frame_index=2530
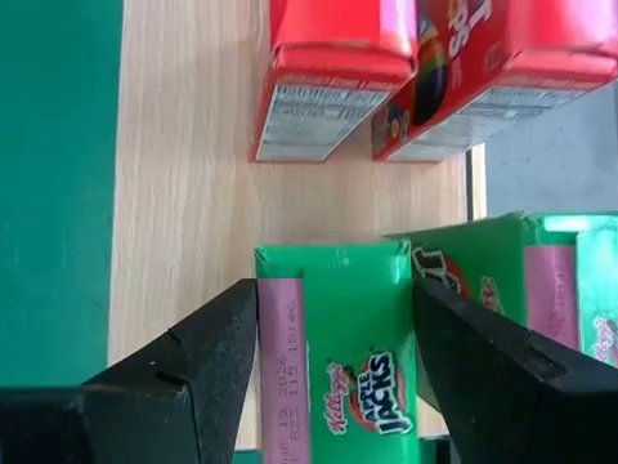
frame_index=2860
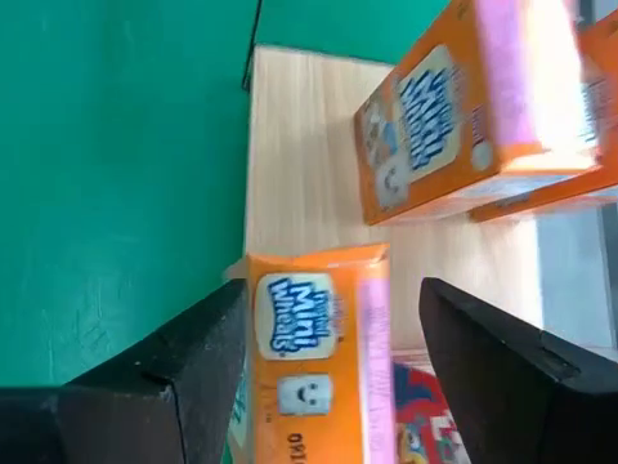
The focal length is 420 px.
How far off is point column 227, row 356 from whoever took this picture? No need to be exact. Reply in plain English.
Maybe 8 cm.

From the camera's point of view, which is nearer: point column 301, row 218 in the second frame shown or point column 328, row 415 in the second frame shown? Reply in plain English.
Point column 328, row 415 in the second frame shown sits closer.

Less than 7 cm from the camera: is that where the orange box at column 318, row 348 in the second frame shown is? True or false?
False.

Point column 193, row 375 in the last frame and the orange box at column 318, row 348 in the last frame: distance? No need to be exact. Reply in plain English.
4 cm or so.

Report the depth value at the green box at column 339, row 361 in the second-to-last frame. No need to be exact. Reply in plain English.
I'd estimate 10 cm.

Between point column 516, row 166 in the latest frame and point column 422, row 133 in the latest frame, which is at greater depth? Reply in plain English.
That's point column 422, row 133 in the latest frame.

